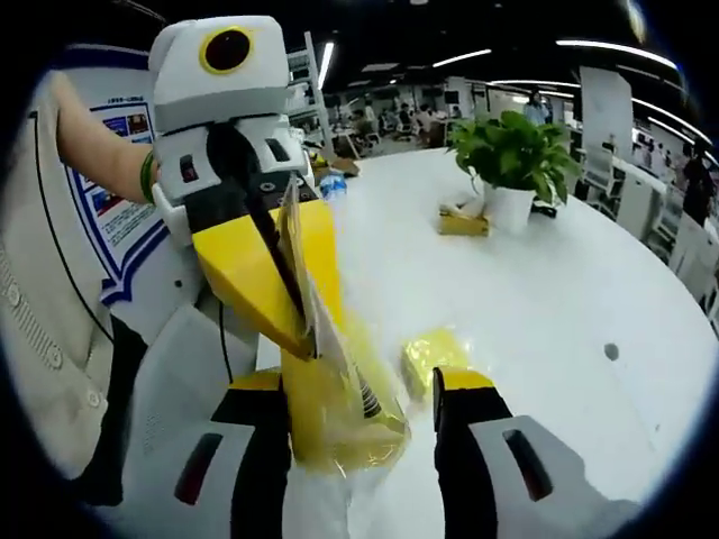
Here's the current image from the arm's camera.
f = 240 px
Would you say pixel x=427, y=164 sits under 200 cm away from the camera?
Yes.
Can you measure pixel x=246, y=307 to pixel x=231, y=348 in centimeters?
37.4
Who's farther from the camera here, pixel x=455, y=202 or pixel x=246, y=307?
pixel x=455, y=202
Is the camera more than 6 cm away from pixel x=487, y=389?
Yes.
